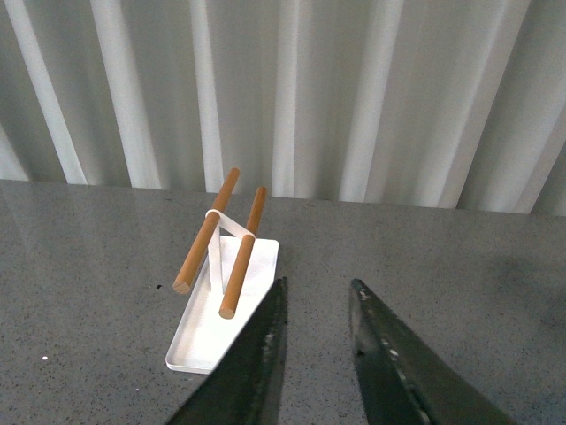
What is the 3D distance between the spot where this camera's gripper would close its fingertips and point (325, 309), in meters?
0.387

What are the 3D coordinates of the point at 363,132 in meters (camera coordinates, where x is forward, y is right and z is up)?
(0.642, 0.146, 0.155)

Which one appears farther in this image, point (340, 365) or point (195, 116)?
point (195, 116)

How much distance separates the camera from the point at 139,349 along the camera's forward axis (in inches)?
15.98

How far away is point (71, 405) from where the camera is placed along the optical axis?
1.134ft

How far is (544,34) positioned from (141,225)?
0.743 metres

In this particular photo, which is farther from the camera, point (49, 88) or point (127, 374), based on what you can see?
point (49, 88)

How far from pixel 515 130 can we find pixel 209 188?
0.601m

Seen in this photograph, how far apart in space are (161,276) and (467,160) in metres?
0.583

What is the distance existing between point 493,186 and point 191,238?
604 millimetres

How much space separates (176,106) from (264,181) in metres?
0.225

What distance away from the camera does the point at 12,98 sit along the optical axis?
67.4 cm

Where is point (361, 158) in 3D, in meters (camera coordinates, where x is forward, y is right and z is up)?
(0.669, 0.149, 0.111)

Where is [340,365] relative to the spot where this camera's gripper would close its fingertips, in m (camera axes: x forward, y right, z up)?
(0.296, 0.057, -0.145)

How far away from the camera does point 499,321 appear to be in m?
0.470

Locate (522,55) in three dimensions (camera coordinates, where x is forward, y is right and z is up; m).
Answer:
(0.592, 0.406, 0.275)

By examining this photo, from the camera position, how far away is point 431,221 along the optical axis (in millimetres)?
680

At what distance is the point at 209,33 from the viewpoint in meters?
0.547

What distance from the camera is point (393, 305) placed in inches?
19.04

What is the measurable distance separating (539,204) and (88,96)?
937 millimetres

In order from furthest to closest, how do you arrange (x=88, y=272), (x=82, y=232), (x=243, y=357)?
(x=82, y=232), (x=88, y=272), (x=243, y=357)

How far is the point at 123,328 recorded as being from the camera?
0.431 metres

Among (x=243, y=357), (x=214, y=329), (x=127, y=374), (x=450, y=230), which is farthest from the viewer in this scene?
(x=450, y=230)

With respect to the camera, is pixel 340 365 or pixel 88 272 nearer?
pixel 340 365

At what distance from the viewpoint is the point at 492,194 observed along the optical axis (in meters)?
0.723

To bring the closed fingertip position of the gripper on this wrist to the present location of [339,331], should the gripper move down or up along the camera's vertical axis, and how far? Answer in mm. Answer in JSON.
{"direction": "down", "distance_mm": 121}

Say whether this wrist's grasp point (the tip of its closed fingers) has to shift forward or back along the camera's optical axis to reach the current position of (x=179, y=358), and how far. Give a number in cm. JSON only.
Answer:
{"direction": "forward", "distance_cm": 29.3}
